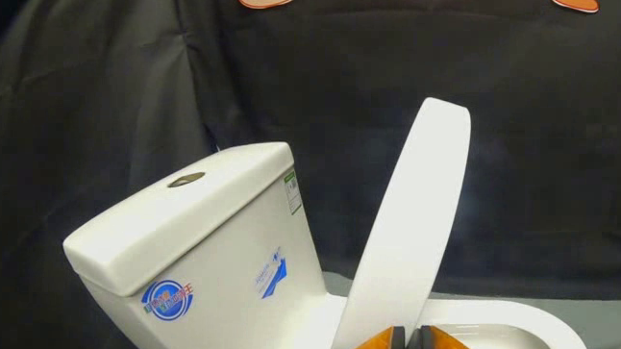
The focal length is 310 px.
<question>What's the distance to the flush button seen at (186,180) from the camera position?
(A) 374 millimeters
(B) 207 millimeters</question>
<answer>A</answer>
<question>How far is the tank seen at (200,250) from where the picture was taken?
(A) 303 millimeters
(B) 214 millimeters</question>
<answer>A</answer>
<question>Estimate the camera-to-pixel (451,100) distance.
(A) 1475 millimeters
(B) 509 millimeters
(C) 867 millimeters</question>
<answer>C</answer>
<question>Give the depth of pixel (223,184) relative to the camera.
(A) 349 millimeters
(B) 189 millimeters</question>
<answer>A</answer>
